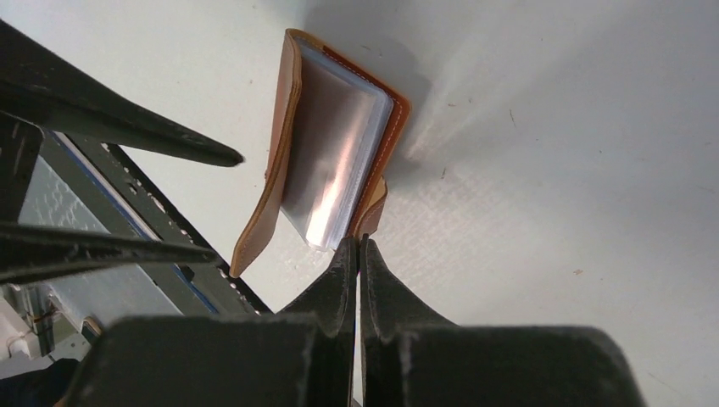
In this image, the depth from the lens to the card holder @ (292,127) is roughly 15.9cm.
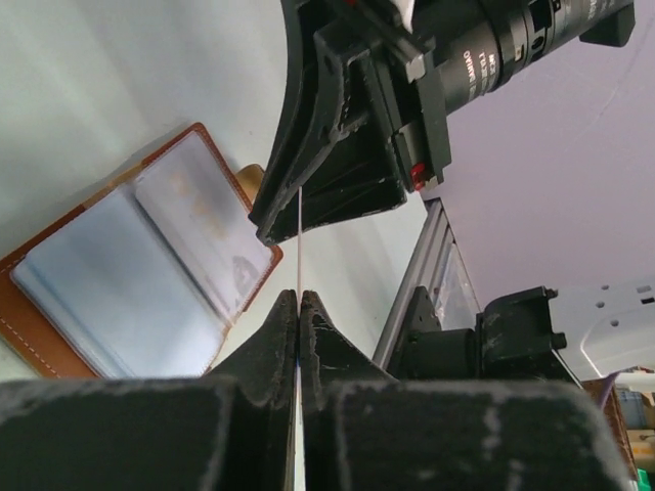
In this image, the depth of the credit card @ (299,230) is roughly 23.3cm.
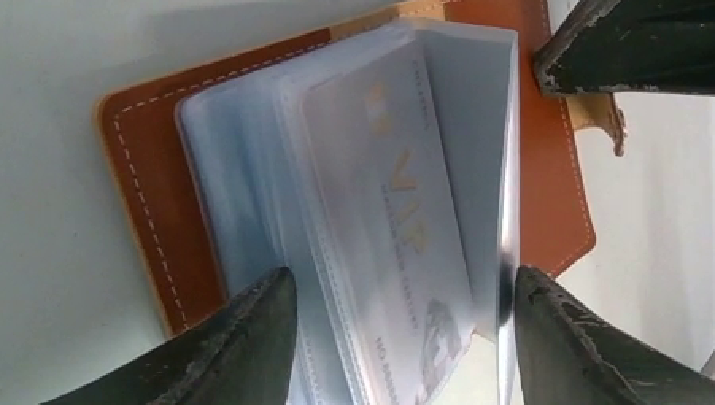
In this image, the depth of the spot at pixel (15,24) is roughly 12.1cm.
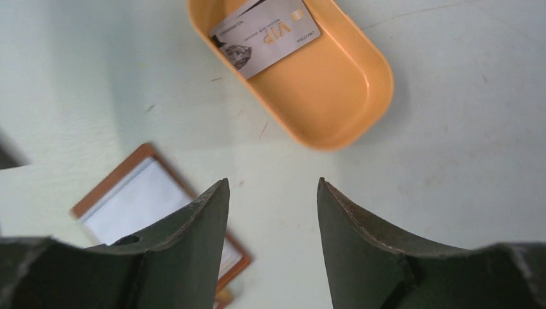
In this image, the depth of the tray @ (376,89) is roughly 25.8cm.
